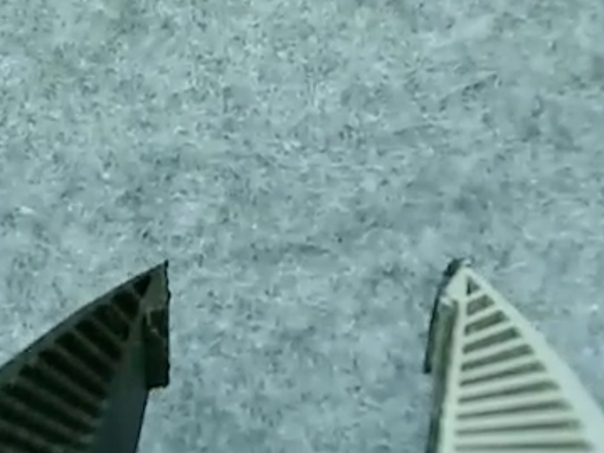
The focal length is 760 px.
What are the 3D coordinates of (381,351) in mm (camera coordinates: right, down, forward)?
(14, 22, 140)

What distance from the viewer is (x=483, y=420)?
0.312ft

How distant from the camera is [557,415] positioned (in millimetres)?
97

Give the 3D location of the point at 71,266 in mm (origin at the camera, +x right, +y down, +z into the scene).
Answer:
(-44, 8, 144)

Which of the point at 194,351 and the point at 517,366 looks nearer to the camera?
the point at 517,366

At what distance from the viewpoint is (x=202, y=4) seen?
0.144m

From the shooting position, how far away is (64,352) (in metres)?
0.104

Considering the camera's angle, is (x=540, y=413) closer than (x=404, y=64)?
Yes

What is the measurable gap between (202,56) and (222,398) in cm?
6.5

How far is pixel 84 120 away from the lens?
145 mm

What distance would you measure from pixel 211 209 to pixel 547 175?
60mm

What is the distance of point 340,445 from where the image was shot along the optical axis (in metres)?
0.140

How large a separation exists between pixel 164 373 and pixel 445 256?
0.054m

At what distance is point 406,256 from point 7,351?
0.256ft

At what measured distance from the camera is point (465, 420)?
9.5cm

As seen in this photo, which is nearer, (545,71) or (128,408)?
(128,408)

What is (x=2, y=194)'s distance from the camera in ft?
0.477

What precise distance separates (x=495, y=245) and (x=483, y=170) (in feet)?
0.043

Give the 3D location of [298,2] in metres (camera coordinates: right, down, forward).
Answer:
(-0.001, -0.042, 0.143)

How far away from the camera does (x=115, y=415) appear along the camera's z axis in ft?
0.334

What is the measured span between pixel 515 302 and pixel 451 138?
0.100 feet
